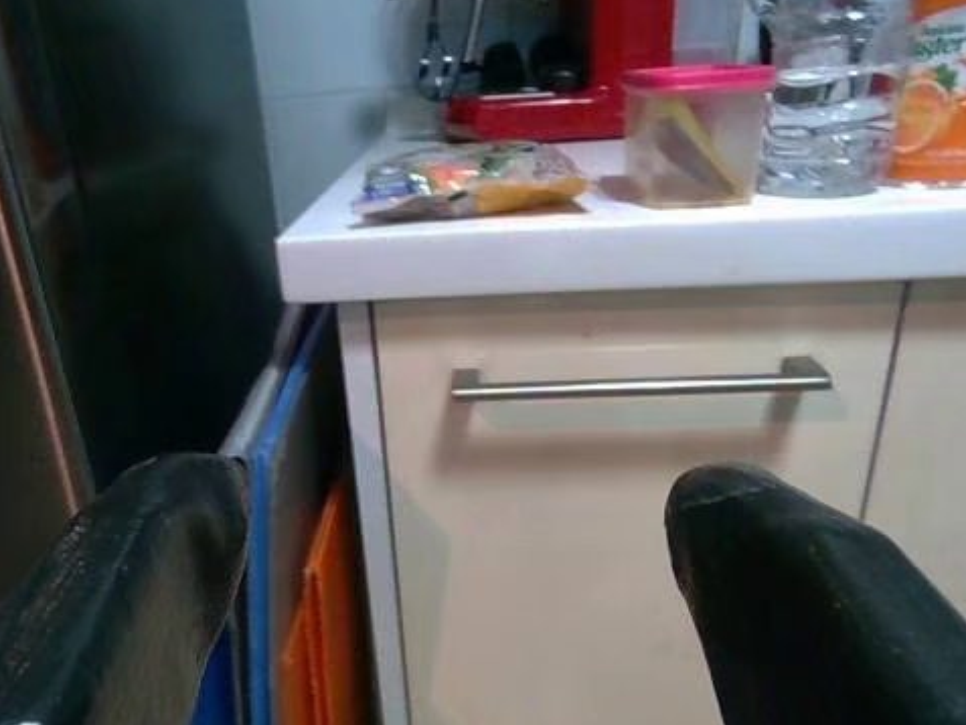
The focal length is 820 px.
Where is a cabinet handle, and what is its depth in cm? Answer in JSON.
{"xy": [640, 385], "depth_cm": 46.0}
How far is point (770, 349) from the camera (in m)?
0.457
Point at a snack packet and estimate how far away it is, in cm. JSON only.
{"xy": [468, 179], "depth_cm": 44.3}
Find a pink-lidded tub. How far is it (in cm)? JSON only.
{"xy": [697, 132], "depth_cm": 42.5}
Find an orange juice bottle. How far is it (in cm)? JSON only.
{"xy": [954, 63], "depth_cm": 41.2}
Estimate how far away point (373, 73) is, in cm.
89.0
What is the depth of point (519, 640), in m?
0.558
